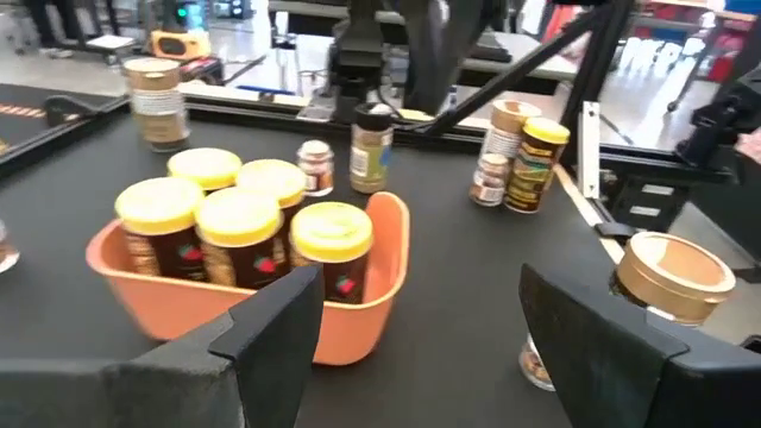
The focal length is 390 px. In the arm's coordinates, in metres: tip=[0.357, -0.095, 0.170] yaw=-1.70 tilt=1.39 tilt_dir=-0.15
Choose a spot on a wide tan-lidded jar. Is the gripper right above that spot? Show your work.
Wide tan-lidded jar: at (672, 277)
Going straight down, the gripper lands: below the image
Offset right in the image ~ 0.171 m
Offset up in the image ~ 0.095 m
Image right, in the arm's axes = (cos(yaw), sin(yaw)) = (cos(-1.70), sin(-1.70)) = (-0.129, -0.992)
Image up, in the arm's axes = (-sin(yaw), cos(yaw)) = (0.992, -0.129)
Move = offset right * image right + offset up * image up = 0.171 * (-0.129, -0.992) + 0.095 * (0.992, -0.129) = (0.072, -0.182) m
Goal = tip + move = (0.357, -0.095) + (0.072, -0.182) = (0.429, -0.277) m
Distance to move = sqrt(0.072**2 + (-0.182)**2) = 0.196 m
Lined up (within 0.02 m)? 0.196 >= 0.02, so no
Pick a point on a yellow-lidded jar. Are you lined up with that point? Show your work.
Yellow-lidded jar: at (239, 218)
Going straight down, the gripper lands: below the image
Offset right in the image ~ -0.091 m
Offset up in the image ~ 0.118 m
Image right, in the arm's axes = (cos(yaw), sin(yaw)) = (cos(-1.70), sin(-1.70)) = (-0.129, -0.992)
Image up, in the arm's axes = (-sin(yaw), cos(yaw)) = (0.992, -0.129)
Move = offset right * image right + offset up * image up = -0.091 * (-0.129, -0.992) + 0.118 * (0.992, -0.129) = (0.129, 0.075) m
Goal = tip + move = (0.357, -0.095) + (0.129, 0.075) = (0.486, -0.020) m
Distance to move = sqrt(0.129**2 + 0.075**2) = 0.149 m
Lined up (within 0.02 m)? 0.149 >= 0.02, so no
